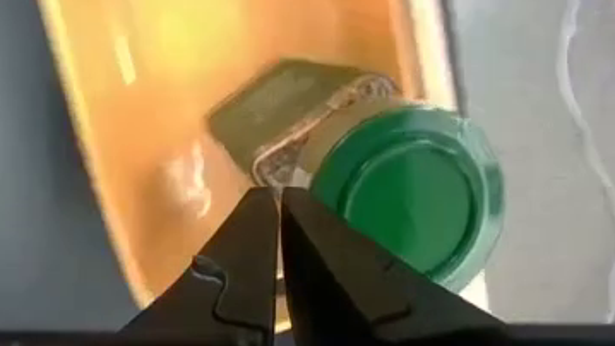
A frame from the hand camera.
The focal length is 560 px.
viewer distance to the surface at [71, 132]: 7.8 inches
the surface at [17, 144] distance to camera: 7.6 inches
the surface at [336, 17] → the surface at [223, 72] length: 1.8 inches
straight-line distance the surface at [71, 132] to the surface at [2, 52]: 1.5 inches
range the surface at [127, 81] to the surface at [17, 144]: 1.8 inches
the surface at [2, 52] z-depth: 7.2 inches
the surface at [11, 242] range from camera: 7.8 inches
depth reading for the surface at [336, 17]: 8.1 inches
